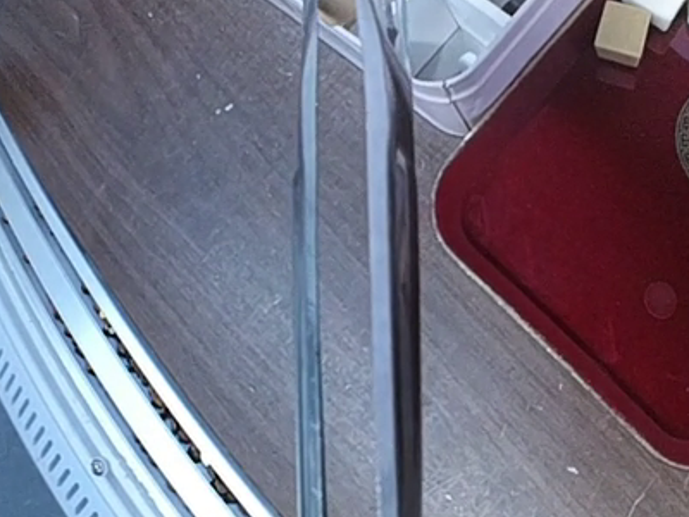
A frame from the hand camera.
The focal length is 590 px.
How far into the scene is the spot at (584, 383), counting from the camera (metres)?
0.204 m

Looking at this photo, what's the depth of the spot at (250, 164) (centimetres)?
29.4 cm

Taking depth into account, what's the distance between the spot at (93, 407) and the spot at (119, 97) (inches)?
7.5 in

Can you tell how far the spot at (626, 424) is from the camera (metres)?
0.196 m

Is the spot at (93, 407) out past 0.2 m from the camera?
Yes

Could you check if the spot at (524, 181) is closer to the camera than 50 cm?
Yes

